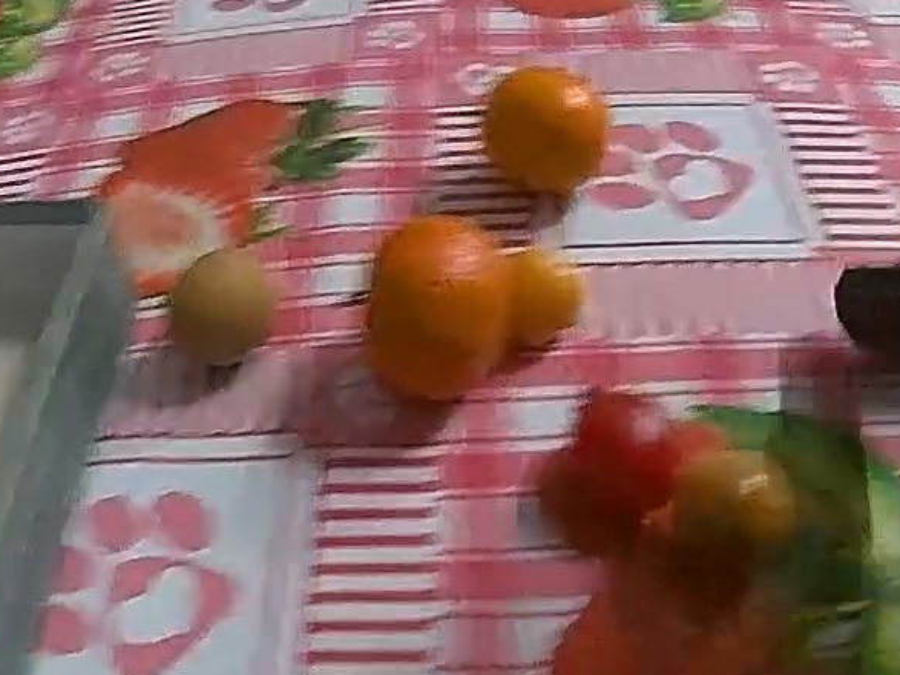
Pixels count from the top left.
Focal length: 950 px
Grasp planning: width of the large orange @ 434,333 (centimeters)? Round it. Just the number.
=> 3
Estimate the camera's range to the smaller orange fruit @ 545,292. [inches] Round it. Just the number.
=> 8
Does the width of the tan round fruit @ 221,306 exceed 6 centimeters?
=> No
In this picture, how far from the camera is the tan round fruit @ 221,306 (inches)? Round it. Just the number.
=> 8
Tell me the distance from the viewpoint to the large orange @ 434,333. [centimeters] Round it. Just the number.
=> 19
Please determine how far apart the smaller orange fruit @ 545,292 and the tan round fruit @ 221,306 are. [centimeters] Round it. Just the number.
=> 7
